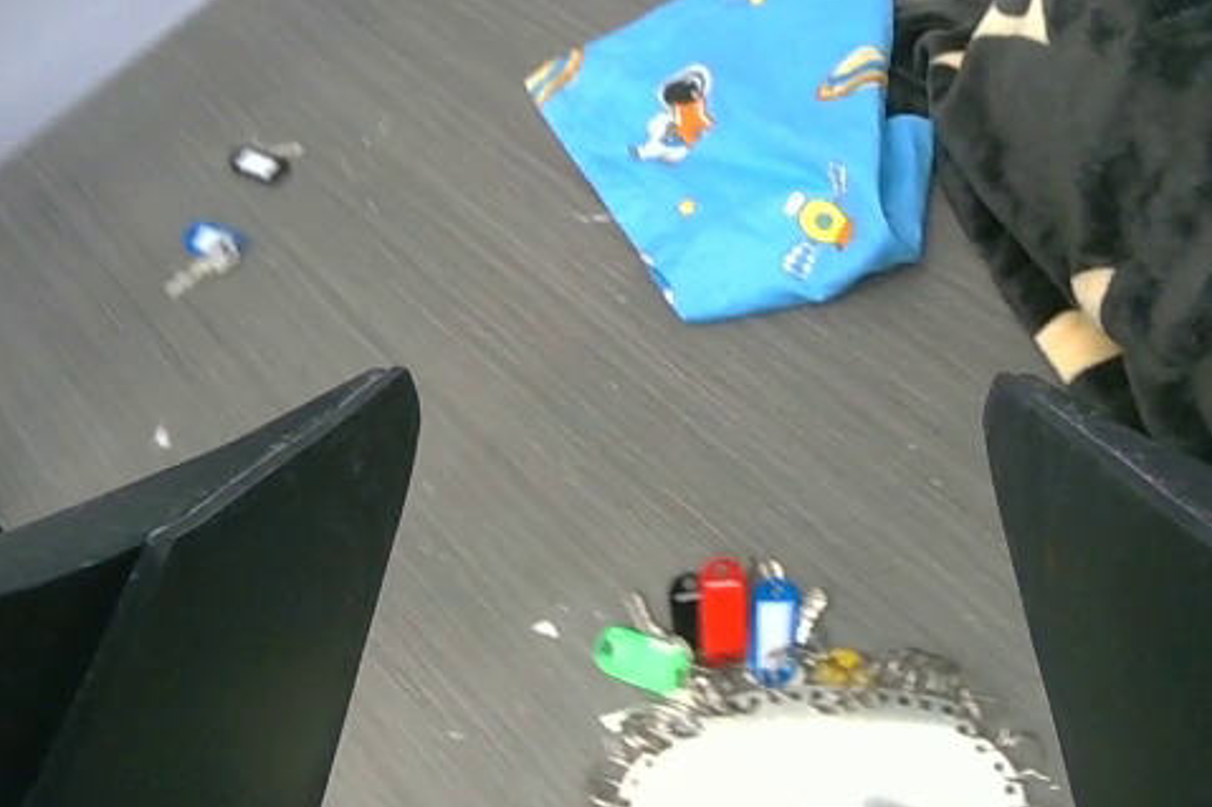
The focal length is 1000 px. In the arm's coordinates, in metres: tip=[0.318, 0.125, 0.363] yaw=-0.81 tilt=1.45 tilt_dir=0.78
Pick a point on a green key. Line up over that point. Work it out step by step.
Green key: pixel (651, 661)
Going straight down, the gripper lands at: (837, 737)
Gap right in the image ≈ -0.085 m
Gap up in the image ≈ 0.035 m
Image right, in the arm's axes = (cos(yaw), sin(yaw)) = (cos(-0.81), sin(-0.81)) = (0.689, -0.724)
Image up, in the arm's axes = (-sin(yaw), cos(yaw)) = (0.724, 0.689)
Move = gap right × image right + gap up × image up = -0.085 × (0.689, -0.724) + 0.035 × (0.724, 0.689) = (-0.033, 0.086) m
New position = tip + move = (0.318, 0.125) + (-0.033, 0.086) = (0.285, 0.211) m
Distance to move = √((-0.033)² + 0.086²) = 0.092 m
Lined up before moving (within 0.02 m)? 0.092 ≥ 0.02, so no
